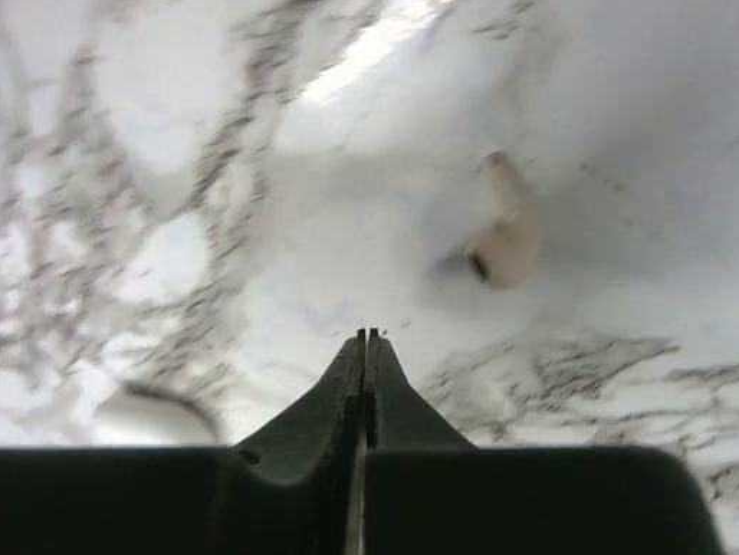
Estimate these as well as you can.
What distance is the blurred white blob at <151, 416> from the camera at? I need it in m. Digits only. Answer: 0.259
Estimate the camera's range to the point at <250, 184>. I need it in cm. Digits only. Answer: 16.9
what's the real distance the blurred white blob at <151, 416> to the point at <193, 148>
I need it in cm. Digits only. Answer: 14.2
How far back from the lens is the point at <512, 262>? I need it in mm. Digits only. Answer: 141
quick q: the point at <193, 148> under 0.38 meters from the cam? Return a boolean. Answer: true
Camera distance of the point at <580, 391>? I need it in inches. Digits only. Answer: 6.3
